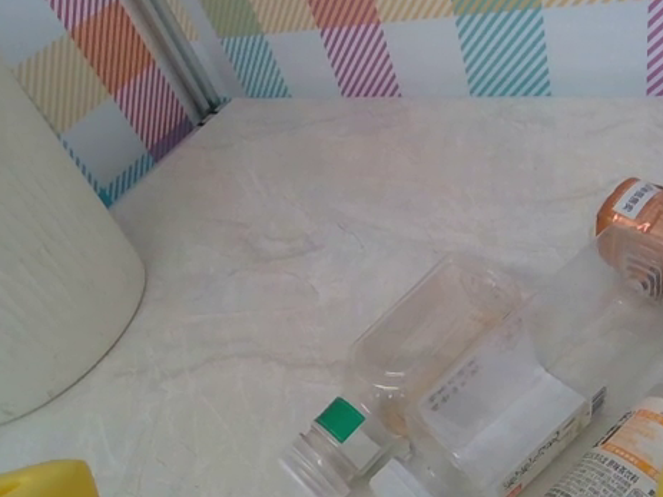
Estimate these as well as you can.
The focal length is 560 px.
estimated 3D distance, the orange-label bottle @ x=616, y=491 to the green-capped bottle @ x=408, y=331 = 17 cm.
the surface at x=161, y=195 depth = 67 cm.
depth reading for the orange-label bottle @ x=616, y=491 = 21 cm.
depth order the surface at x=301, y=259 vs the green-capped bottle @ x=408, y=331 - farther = The surface at x=301, y=259.
